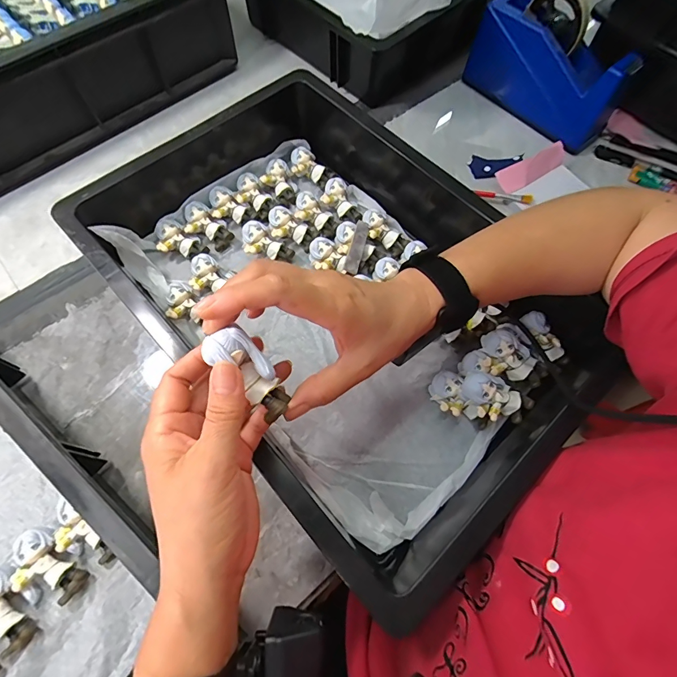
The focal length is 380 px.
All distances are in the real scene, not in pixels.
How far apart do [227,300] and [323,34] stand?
463mm

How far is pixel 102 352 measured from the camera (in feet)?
1.26

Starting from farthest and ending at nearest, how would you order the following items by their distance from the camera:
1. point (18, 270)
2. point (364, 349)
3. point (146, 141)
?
point (146, 141) → point (18, 270) → point (364, 349)

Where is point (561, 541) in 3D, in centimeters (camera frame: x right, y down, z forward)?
(13.5, 12.2, 22.9)

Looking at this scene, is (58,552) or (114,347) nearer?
(58,552)

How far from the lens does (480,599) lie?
0.821 ft

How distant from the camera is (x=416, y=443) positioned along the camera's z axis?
35.4 centimetres

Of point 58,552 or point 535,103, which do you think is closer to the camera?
point 58,552

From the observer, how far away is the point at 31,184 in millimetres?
473

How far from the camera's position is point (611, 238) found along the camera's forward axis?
27.1cm

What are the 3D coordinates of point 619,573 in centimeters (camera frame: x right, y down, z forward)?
(14.8, 12.4, 20.0)

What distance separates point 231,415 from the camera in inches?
7.81

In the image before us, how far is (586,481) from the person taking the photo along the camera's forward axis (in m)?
0.24

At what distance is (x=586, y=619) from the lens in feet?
0.62

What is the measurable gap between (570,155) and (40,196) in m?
0.63

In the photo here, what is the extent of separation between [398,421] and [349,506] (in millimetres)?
88

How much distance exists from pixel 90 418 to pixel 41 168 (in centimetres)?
33.1

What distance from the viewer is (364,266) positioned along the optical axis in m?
0.42

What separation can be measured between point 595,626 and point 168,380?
255mm

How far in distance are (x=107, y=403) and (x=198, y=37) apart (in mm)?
468

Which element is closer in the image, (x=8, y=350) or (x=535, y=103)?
(x=8, y=350)

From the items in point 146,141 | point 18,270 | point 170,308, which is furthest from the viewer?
point 146,141

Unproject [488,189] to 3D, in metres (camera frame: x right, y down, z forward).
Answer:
(0.177, -0.176, 0.448)
